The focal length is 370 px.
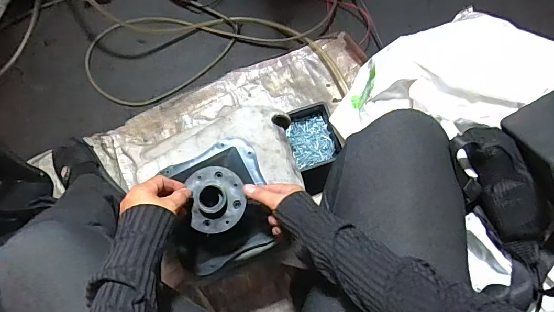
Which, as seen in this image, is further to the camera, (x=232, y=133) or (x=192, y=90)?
(x=192, y=90)

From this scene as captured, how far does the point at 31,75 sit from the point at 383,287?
3.245 feet

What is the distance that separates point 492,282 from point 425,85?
1.006 ft

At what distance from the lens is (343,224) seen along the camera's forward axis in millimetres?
461

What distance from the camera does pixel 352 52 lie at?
943mm

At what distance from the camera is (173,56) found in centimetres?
98.0

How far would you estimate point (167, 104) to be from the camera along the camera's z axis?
92.2 cm

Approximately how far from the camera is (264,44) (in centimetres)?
97.2

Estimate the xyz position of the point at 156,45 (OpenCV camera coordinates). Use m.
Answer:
(-0.316, -0.288, 0.979)

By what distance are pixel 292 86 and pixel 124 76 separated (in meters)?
0.44

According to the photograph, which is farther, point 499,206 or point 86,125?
point 86,125

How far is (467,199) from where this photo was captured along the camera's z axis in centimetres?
50.6

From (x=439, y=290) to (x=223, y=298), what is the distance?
560mm

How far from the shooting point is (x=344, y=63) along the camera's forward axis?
955 millimetres

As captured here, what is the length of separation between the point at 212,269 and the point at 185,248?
0.06 metres

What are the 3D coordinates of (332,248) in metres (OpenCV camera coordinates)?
(0.065, 0.109, 0.443)

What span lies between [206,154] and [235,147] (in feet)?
0.17

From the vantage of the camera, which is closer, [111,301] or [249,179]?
[111,301]

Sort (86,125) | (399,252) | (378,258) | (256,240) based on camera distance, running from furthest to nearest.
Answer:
1. (86,125)
2. (256,240)
3. (399,252)
4. (378,258)

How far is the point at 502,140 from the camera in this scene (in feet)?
1.72

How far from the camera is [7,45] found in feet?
3.18

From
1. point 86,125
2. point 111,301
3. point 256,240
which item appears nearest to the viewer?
point 111,301

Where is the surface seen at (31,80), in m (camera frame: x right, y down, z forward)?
(-0.624, -0.191, 0.951)
